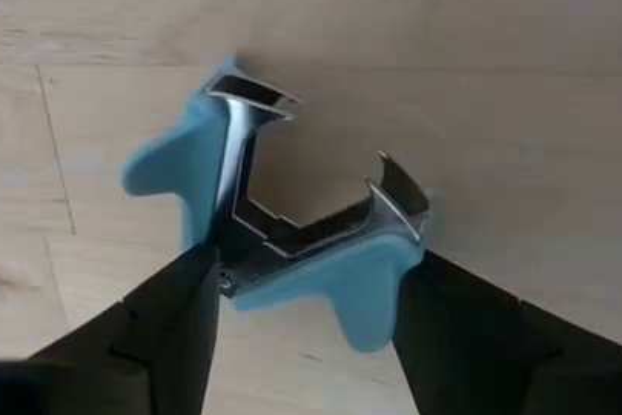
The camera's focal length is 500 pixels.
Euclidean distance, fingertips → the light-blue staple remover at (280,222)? 1.1 cm, roughly.
